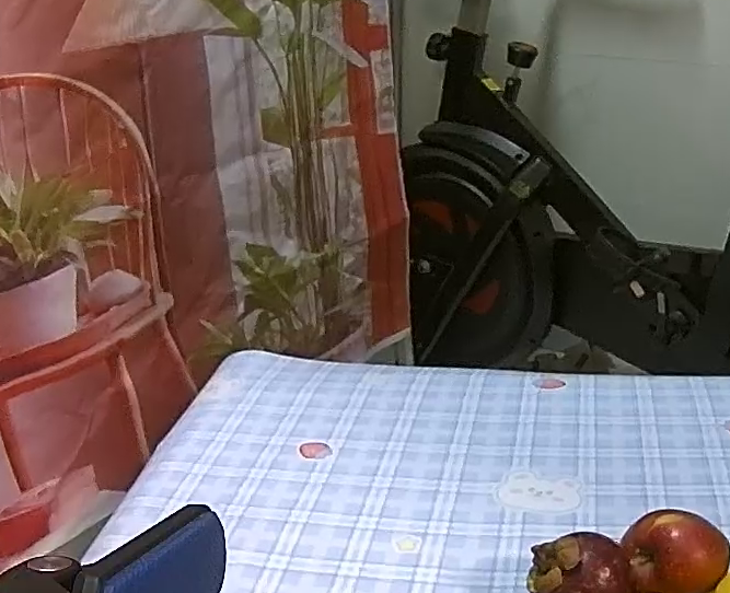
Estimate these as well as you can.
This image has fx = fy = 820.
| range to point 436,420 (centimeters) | 68.9 |
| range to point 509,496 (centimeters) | 57.8 |
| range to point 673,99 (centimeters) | 144.5 |
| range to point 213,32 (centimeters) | 109.5 |
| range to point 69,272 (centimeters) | 100.8 |
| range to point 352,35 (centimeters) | 129.1 |
